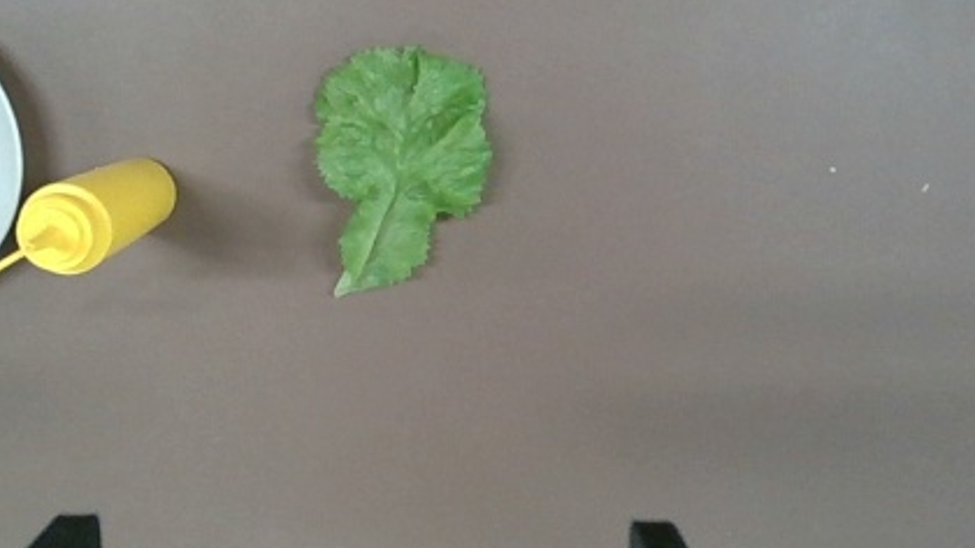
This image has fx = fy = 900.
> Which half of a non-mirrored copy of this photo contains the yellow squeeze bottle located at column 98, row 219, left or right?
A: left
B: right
A
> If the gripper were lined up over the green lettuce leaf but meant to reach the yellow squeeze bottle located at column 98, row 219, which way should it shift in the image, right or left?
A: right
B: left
B
